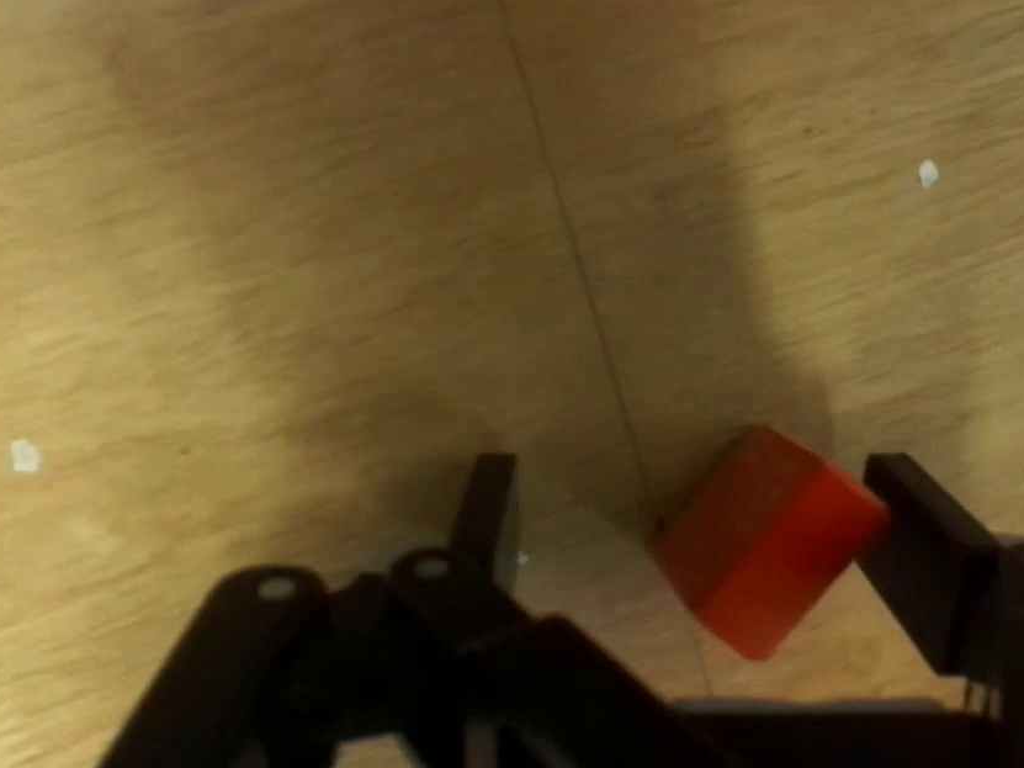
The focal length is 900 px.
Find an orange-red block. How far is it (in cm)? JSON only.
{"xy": [779, 519], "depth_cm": 14.1}
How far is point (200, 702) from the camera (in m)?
0.093
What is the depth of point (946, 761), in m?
0.088
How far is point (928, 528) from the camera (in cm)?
14.3
